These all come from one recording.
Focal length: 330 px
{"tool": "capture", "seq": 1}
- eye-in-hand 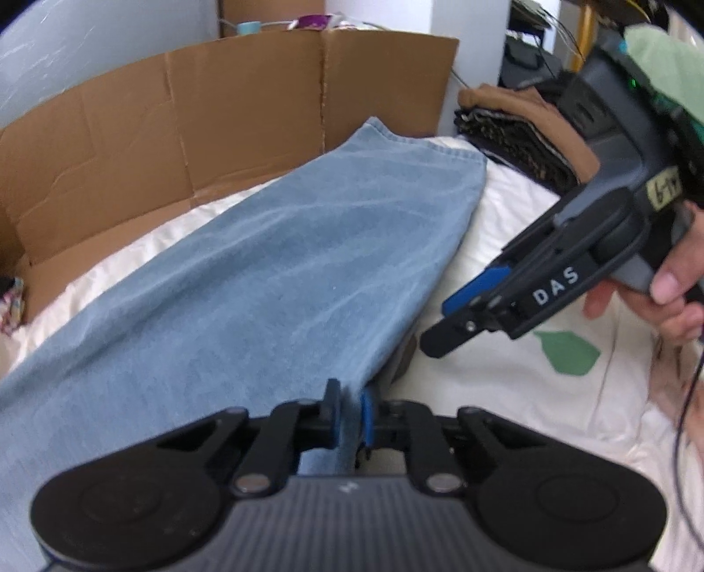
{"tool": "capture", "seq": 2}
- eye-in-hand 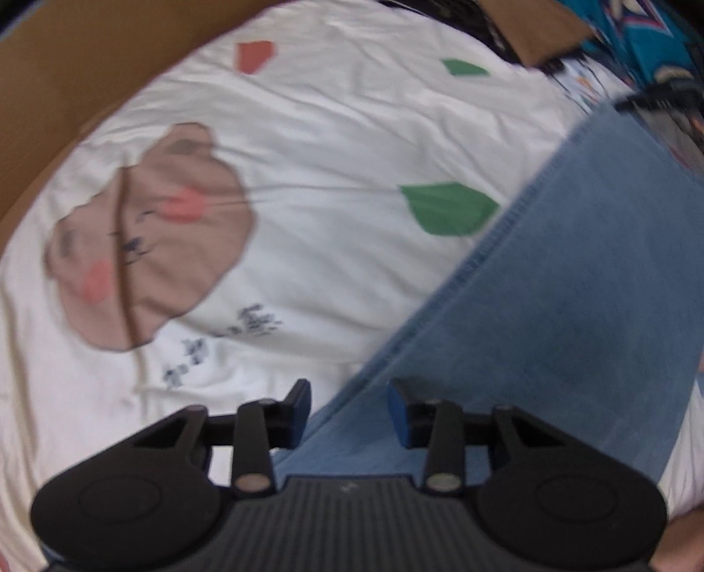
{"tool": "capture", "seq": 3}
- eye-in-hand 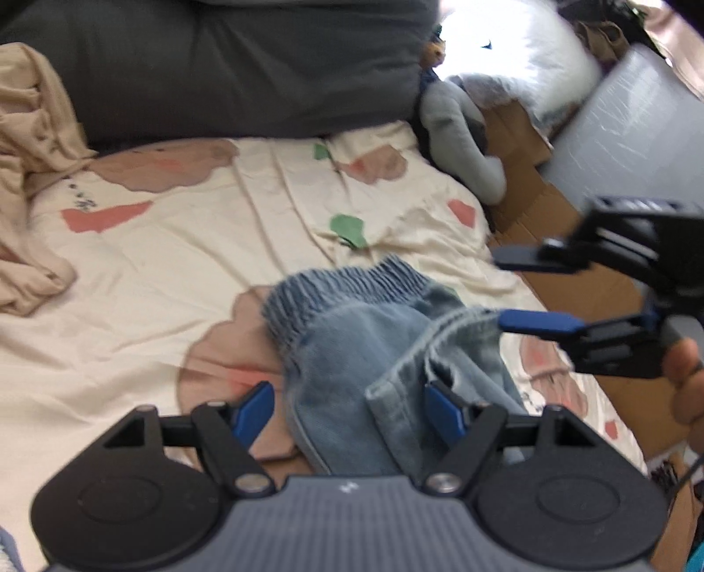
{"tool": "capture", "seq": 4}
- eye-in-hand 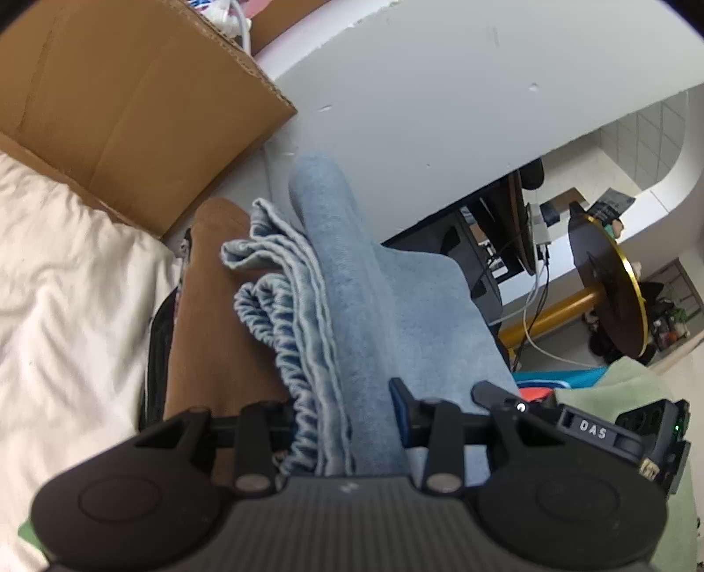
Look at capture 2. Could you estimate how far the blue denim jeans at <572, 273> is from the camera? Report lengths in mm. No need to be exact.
188 millimetres.
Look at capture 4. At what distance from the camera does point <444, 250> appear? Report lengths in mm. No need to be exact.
645 millimetres.
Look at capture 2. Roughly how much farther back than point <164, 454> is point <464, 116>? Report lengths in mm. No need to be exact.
179 millimetres.
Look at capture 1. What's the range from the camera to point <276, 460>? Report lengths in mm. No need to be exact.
68 millimetres.
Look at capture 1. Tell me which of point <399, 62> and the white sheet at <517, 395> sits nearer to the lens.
The white sheet at <517, 395>.
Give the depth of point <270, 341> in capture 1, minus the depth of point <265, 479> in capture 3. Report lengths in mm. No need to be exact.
161 millimetres.
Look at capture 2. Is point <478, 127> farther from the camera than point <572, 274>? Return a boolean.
True
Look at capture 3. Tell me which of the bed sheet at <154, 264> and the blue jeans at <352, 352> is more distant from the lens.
The bed sheet.
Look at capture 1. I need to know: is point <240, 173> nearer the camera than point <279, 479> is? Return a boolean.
False
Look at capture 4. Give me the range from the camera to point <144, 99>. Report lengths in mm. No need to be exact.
185 millimetres.
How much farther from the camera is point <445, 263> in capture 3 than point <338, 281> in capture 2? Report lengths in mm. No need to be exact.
277 millimetres.
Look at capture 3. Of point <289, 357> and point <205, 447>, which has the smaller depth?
Point <205, 447>.
